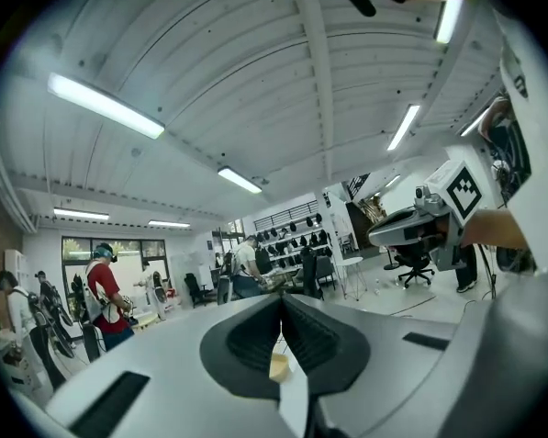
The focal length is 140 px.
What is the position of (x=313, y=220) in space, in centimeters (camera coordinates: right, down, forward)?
(103.0, 4.5, 354.3)

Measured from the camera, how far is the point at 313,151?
8.737ft

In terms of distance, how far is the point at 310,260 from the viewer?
194.6 centimetres

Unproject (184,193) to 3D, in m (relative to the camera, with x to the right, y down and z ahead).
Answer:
(-2.092, -0.611, 2.918)

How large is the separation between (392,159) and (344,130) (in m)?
2.342

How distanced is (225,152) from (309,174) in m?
2.324

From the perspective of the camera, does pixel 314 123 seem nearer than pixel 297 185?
Yes

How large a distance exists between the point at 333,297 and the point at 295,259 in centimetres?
144.3

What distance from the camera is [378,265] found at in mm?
3141

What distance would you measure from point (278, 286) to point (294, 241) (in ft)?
4.990

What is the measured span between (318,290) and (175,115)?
3.107 metres

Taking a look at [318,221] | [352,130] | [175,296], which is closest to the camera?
[352,130]

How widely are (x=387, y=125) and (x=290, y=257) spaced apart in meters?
3.858

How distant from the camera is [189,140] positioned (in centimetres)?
168.2

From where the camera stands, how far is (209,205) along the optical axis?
389.2 cm

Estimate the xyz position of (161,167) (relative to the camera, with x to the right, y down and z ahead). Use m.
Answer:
(-1.923, -0.891, 1.945)

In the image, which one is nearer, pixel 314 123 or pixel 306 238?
pixel 314 123

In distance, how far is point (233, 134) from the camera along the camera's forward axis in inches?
72.97

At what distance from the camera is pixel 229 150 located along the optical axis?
7.024 feet

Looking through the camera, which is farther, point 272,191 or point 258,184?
point 272,191

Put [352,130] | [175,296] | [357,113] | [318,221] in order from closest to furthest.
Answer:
[357,113] → [352,130] → [318,221] → [175,296]

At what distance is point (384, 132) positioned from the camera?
223.8 cm

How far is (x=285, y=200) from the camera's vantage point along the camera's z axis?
14.143 feet
